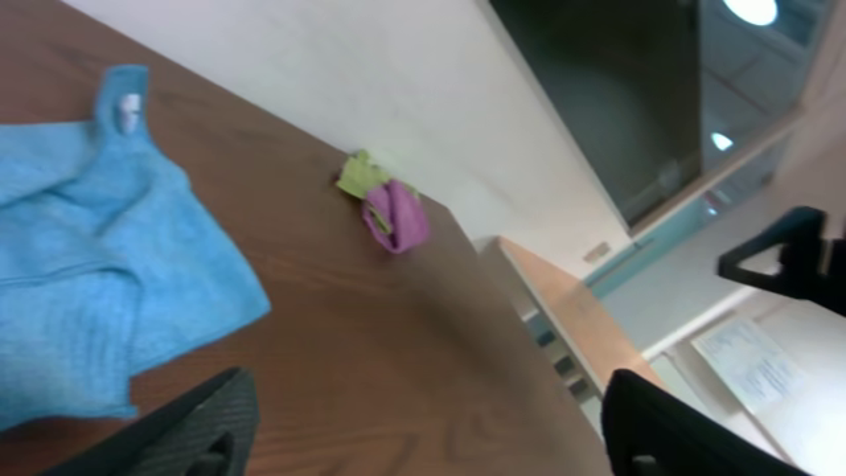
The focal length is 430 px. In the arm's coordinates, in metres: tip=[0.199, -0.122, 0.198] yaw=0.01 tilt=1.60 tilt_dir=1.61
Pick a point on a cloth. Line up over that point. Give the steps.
Cloth: at (130, 286)
Spot straight below the gripper: below the picture
Offset right in the picture ≈ -0.080 m
Offset up in the picture ≈ 0.165 m
Picture right, in the arm's axes = (cos(yaw), sin(yaw)) = (cos(0.01), sin(0.01)) = (1.000, 0.010)
Picture up, in the arm's axes = (-sin(yaw), cos(yaw)) = (-0.010, 1.000)
Move = offset right × picture right + offset up × picture up = -0.080 × (1.000, 0.010) + 0.165 × (-0.010, 1.000) = (-0.082, 0.164) m
Goal = tip + move = (0.199, -0.122) + (-0.082, 0.164) = (0.117, 0.042) m
Distance to move = √((-0.082)² + 0.164²) = 0.183 m
Lined up to begin with (within 0.02 m)? 0.183 ≥ 0.02, so no
